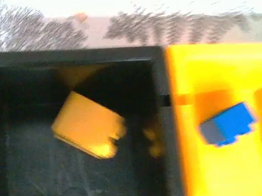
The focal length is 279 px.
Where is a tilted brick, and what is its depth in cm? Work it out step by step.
Location: (89, 125)
Endpoints: (79, 148), (101, 104)
Apparent span = sqrt((101 - 79)^2 + (148 - 104)^2) = 49 px
Physical span ≈ 3.5 cm
Depth = focal length * physical span / apparent span = 279 * 3.5 / 49 = 19.9 cm
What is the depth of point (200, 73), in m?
0.190
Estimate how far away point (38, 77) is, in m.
0.171
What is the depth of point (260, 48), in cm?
17.6
